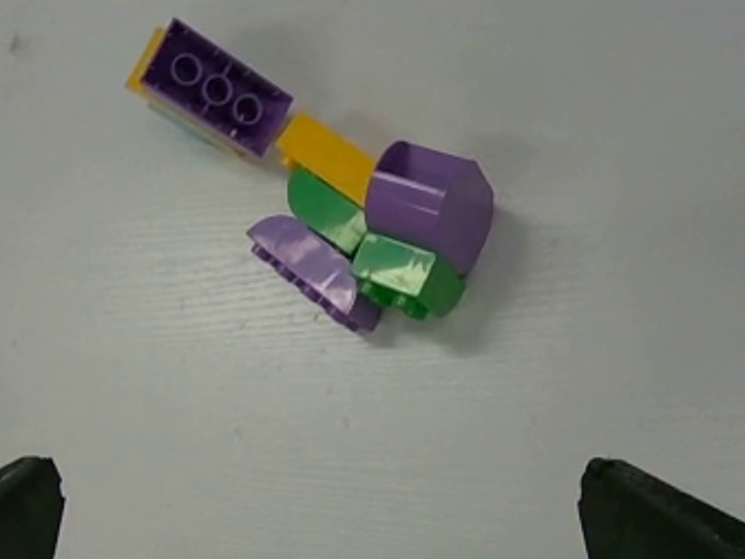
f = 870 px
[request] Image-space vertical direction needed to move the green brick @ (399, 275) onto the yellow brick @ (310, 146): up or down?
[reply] up
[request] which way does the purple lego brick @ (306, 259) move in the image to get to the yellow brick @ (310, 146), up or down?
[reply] up
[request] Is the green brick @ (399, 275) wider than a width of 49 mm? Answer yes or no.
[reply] no
